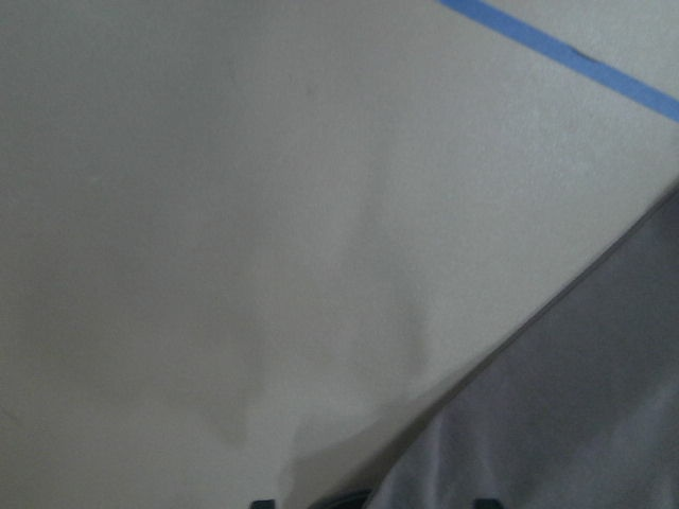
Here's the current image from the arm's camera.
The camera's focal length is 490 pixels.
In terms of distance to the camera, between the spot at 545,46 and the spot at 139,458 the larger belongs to the spot at 545,46.
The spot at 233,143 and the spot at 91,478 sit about 13.9cm from each other.
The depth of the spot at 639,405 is 20.5cm.
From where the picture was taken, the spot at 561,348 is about 20.5cm away.
